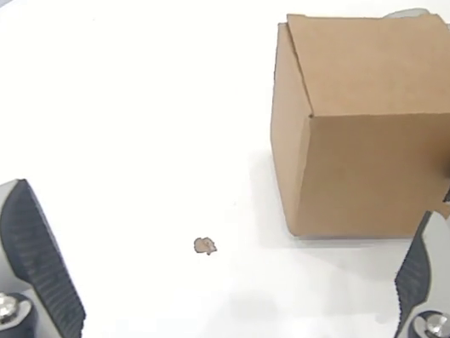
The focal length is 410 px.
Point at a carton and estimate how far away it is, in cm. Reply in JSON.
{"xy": [374, 128], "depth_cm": 16.3}
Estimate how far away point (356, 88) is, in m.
0.166
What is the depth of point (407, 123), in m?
0.161
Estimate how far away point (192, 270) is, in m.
0.218
